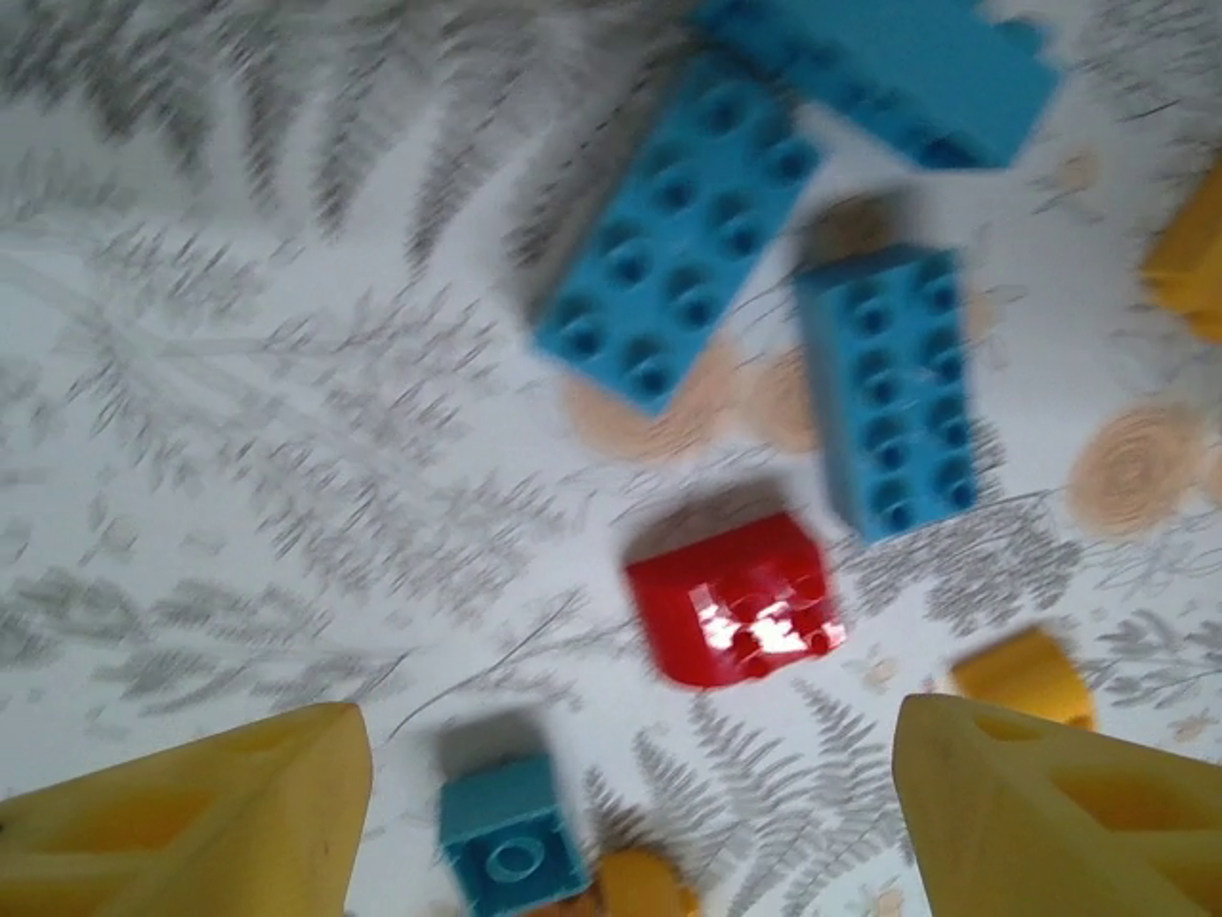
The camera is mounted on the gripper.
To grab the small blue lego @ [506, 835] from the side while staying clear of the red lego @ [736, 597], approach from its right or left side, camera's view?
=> Left.
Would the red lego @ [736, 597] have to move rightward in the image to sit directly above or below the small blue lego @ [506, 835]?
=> No.
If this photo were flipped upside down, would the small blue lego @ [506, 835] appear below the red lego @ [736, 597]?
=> No.
